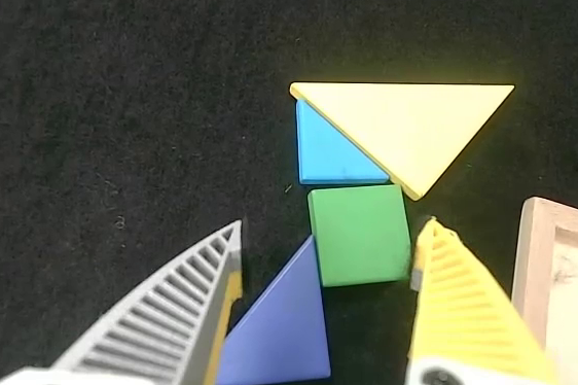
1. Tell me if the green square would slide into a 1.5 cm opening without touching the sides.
No
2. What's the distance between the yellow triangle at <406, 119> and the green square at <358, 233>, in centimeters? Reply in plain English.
The direct distance between the yellow triangle and the green square works out to 5.2 cm.
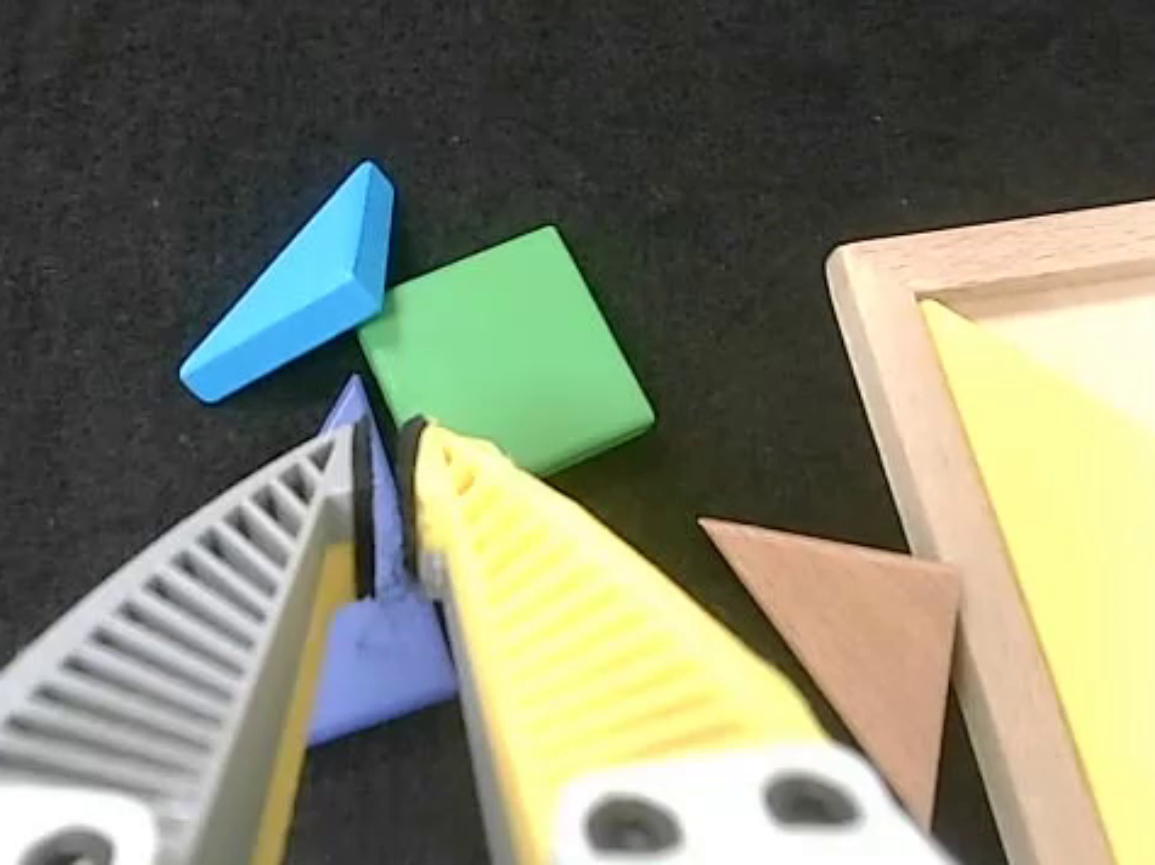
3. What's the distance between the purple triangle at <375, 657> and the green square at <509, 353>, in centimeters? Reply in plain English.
The direct distance between the purple triangle at <375, 657> and the green square works out to 4.8 cm.
